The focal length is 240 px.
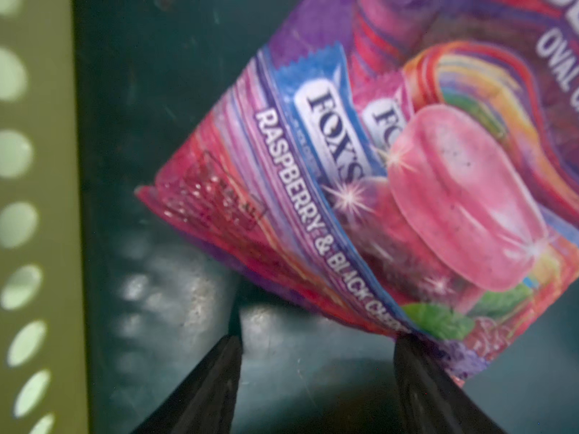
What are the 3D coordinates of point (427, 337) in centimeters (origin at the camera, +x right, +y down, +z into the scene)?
(4.4, 3.5, 7.3)

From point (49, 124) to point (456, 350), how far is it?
0.423ft

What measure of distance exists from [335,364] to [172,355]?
0.07m

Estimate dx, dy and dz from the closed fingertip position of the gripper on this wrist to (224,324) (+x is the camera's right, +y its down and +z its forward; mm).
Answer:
(-35, -9, 4)

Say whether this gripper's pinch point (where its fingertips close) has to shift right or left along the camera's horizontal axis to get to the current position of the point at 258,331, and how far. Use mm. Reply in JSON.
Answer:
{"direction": "left", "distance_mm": 22}

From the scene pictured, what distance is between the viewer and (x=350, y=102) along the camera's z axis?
0.193 ft

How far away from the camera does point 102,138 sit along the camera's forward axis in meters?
0.08

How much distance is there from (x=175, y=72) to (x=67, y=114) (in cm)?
3.1

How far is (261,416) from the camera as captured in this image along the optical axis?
11.3 centimetres

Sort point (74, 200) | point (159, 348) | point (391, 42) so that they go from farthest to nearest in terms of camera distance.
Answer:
point (159, 348)
point (74, 200)
point (391, 42)

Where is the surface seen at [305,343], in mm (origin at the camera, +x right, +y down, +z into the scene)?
(7, 51, 105)

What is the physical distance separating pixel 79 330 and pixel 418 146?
0.393 feet

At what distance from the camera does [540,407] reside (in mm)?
124

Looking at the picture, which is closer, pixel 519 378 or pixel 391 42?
pixel 391 42

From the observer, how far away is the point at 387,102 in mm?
59

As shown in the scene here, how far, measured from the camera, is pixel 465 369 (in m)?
0.08

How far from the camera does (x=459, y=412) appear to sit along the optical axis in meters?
0.06

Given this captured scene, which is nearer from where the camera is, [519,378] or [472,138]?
[472,138]

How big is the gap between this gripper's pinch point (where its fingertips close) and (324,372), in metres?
0.02

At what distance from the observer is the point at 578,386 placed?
0.12 metres

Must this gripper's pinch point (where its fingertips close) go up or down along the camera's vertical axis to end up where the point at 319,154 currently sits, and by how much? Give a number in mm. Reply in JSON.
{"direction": "up", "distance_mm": 63}

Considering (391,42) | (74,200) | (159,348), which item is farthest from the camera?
(159,348)

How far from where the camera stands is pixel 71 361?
0.288 feet

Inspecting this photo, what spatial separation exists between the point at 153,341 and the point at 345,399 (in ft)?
0.29

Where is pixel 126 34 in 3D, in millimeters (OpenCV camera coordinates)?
(-47, -49, 75)

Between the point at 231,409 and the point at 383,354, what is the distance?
2.61 inches
